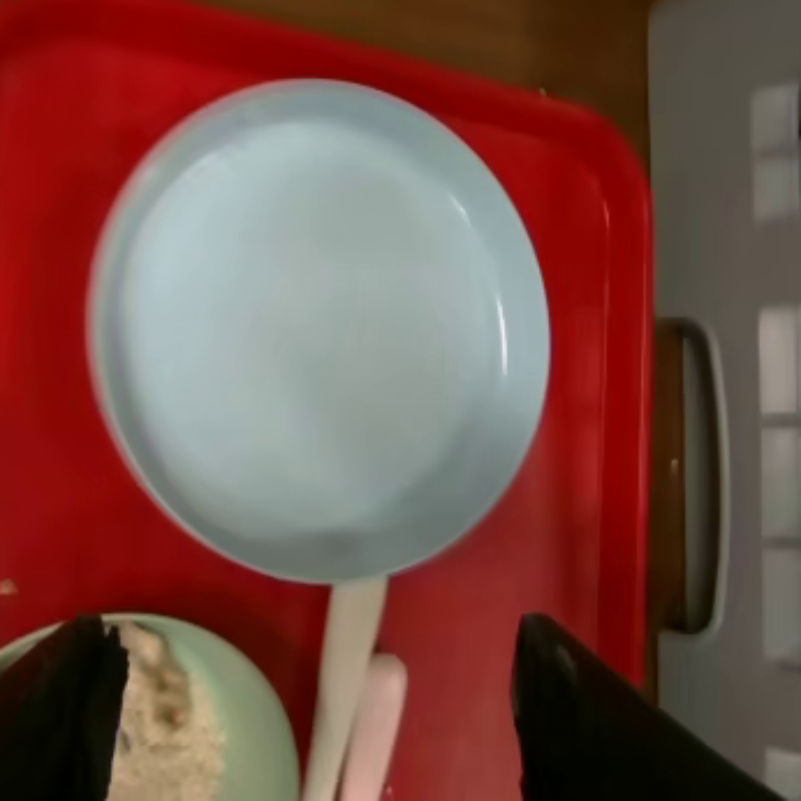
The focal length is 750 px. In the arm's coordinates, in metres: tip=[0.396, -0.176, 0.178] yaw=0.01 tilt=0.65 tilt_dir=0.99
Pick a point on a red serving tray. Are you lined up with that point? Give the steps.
Red serving tray: pixel (89, 59)
Going straight down, the gripper lands at: (114, 513)
Error right in the picture ~ -0.013 m
Error up in the picture ~ 0.160 m
Picture right, in the arm's axes = (cos(yaw), sin(yaw)) = (cos(0.01), sin(0.01)) = (1.000, 0.010)
Picture up, in the arm's axes = (-sin(yaw), cos(yaw)) = (-0.010, 1.000)
Move = error right * picture right + error up * picture up = -0.013 * (1.000, 0.010) + 0.160 * (-0.010, 1.000) = (-0.015, 0.160) m
Target = tip + move = (0.396, -0.176) + (-0.015, 0.160) = (0.381, -0.016) m
Distance to move = sqrt((-0.015)**2 + 0.160**2) = 0.161 m
Lined up (within 0.02 m)? 0.161 >= 0.02, so no
